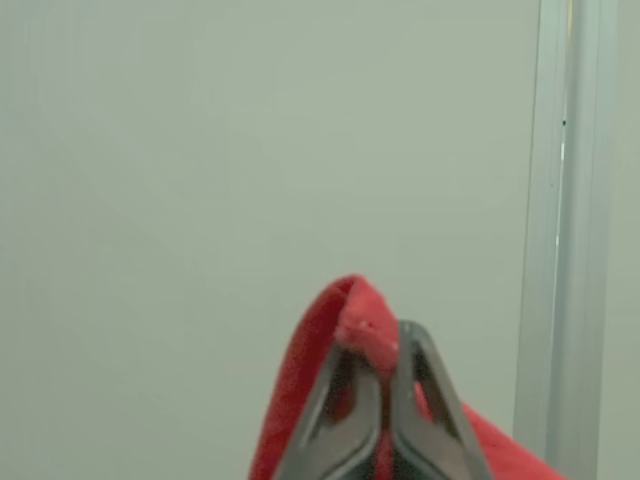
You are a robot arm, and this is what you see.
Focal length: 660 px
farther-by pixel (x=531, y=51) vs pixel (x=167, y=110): 9.2 cm
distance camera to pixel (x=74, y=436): 38.9 cm
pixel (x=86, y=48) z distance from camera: 44.4 cm
